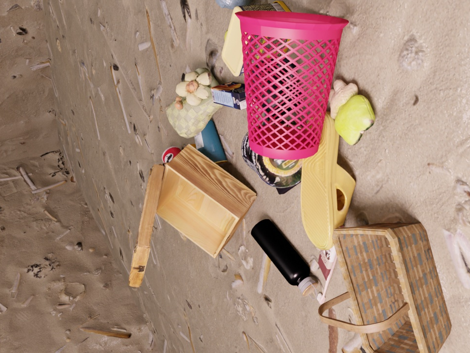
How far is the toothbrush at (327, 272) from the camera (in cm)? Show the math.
Edge pixels: (330, 250), (317, 300)
Physical span across the view ~ 11.6 cm
Apparent span = sqrt((330 - 317)**2 + (300 - 250)**2) = 52 px
Focal length ~ 450 px
Distance = focal length * physical span / apparent span = 450 * 11.6 / 52 = 100.4 cm
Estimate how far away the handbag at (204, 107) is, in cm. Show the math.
Edge pixels: (215, 78), (173, 129)
Physical span across the view ~ 16.8 cm
Apparent span = sqrt((215 - 173)**2 + (129 - 78)**2) = 66 px
Distance = focal length * physical span / apparent span = 450 * 16.8 / 66 = 114.5 cm
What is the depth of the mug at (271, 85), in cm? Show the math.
Edge pixels: (278, 52), (278, 125)
Physical span across the view ~ 14.5 cm
Apparent span = 125 - 52 = 73 px
Distance = focal length * physical span / apparent span = 450 * 14.5 / 73 = 89.4 cm
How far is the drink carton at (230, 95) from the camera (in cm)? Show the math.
Edge pixels: (212, 95), (245, 95)
Physical span across the view ~ 7.8 cm
Apparent span = 245 - 212 = 33 px
Distance = focal length * physical span / apparent span = 450 * 7.8 / 33 = 106.4 cm
